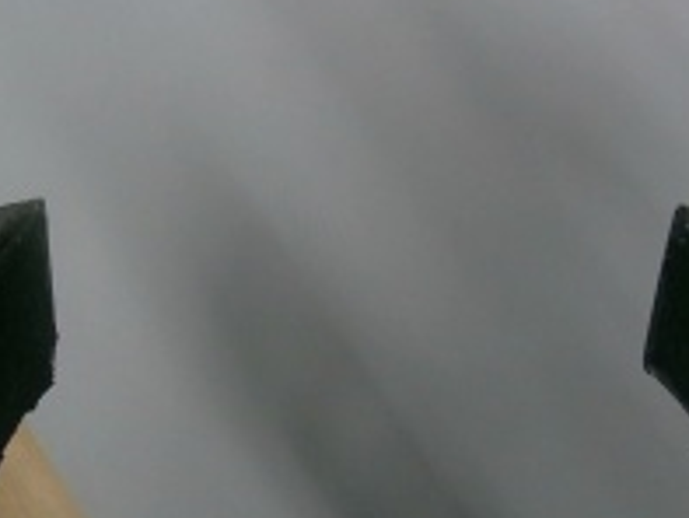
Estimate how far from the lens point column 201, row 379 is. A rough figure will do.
about 17 cm
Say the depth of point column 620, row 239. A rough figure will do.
about 17 cm
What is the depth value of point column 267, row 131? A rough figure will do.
about 17 cm
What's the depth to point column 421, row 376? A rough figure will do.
about 17 cm
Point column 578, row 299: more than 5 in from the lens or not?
yes
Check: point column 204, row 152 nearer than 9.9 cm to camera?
no
